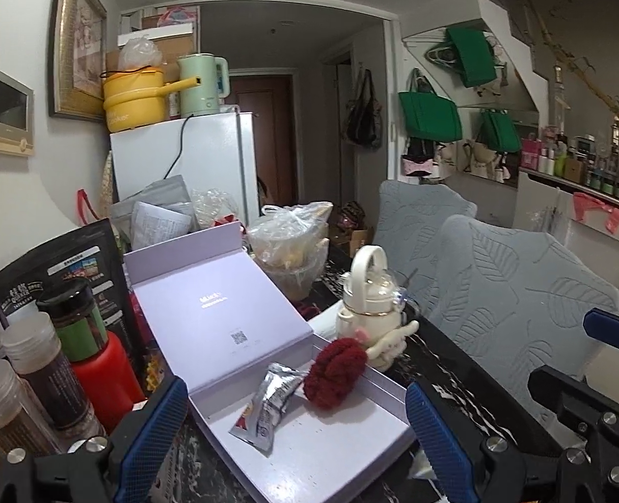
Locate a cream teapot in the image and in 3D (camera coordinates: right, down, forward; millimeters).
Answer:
[372,300], at (84, 65, 408)

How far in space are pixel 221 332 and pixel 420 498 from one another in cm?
35.3

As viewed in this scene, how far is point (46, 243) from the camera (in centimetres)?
30.5

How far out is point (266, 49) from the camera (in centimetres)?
264.5

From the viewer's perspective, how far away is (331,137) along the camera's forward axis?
3253mm

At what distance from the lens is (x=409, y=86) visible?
6.102ft

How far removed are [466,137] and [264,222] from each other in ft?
7.33

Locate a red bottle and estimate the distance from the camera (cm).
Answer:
(102, 372), 27.0 cm

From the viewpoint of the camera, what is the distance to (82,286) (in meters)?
0.27

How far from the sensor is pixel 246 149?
1.07 meters

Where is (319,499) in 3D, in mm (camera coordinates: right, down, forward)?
(15, 267, 262)

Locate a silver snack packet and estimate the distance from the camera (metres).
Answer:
(270, 402), 0.357 metres

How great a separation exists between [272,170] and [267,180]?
0.473 ft

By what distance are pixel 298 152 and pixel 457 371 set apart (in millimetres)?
3765

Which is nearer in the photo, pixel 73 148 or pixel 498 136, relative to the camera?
pixel 73 148

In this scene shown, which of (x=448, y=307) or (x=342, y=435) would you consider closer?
(x=342, y=435)

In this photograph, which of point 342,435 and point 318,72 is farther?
point 318,72

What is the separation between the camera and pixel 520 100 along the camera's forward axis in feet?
7.06

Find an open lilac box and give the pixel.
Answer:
(336, 453)

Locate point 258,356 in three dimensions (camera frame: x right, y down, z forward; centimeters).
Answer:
(-7.2, 14.7, 41.9)

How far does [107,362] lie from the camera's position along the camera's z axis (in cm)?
27.9
